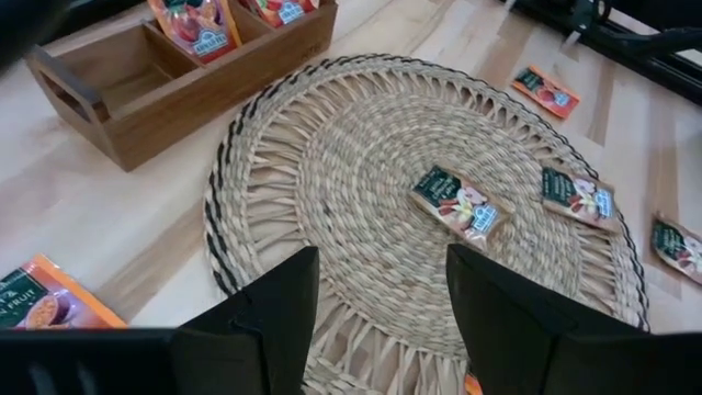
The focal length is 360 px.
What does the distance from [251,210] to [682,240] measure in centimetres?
41.2

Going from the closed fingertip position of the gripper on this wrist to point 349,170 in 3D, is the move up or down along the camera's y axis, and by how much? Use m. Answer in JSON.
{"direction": "up", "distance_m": 0.045}

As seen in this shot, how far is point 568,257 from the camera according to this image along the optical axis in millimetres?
305

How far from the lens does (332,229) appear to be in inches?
10.47

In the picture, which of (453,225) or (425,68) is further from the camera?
(425,68)

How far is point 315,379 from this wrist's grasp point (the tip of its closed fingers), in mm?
135

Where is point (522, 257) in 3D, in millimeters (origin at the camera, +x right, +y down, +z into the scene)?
(140, 47, 293)

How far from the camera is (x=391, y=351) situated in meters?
0.229

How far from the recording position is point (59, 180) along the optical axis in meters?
0.242

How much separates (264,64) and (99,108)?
0.467 feet

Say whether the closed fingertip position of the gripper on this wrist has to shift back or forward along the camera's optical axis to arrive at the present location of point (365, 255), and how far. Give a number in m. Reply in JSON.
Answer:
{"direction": "forward", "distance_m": 0.151}

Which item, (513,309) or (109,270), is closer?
(513,309)

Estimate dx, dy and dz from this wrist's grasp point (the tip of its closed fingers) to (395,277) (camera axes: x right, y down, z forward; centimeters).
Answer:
(2.0, 3.6, 14.7)

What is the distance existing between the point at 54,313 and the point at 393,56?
37.0 cm

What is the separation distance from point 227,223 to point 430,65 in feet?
0.958

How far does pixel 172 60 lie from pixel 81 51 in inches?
2.35

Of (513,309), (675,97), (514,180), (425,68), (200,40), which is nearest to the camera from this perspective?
(513,309)

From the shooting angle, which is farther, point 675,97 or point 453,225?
point 675,97

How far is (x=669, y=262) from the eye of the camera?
33.0 cm

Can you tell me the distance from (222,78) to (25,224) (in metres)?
0.163

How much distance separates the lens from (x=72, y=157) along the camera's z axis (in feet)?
0.831

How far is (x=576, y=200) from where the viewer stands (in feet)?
1.103

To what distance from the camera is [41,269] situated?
210mm

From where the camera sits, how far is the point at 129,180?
0.254 m

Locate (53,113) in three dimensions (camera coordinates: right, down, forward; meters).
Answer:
(-0.229, -0.067, 0.269)

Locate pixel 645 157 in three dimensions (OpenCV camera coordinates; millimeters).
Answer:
(346, -52, 416)

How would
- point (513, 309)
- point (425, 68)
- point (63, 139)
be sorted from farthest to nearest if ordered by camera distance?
point (425, 68) → point (63, 139) → point (513, 309)
